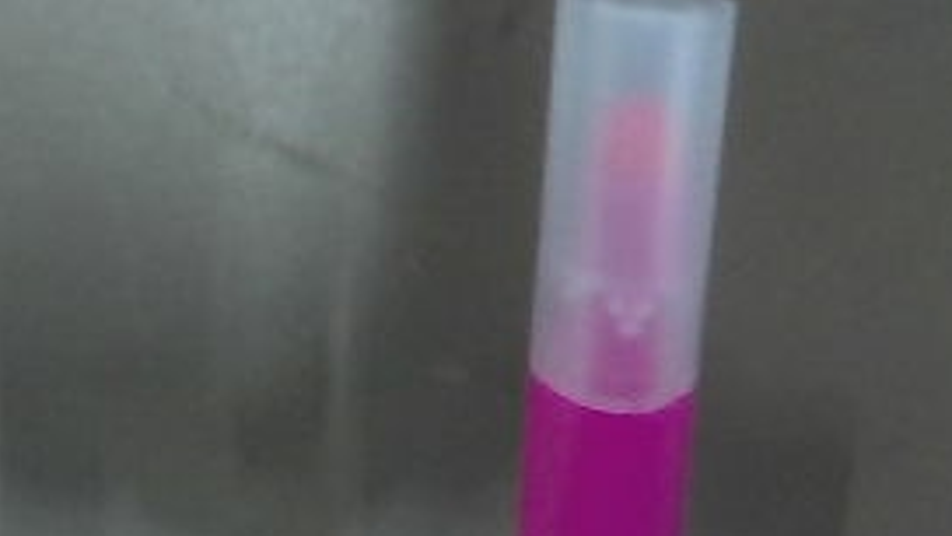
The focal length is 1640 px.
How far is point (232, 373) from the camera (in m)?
0.162
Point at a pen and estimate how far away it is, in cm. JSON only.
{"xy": [642, 54], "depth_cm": 14.6}
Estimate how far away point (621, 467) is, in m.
0.156
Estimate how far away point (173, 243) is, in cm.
15.8
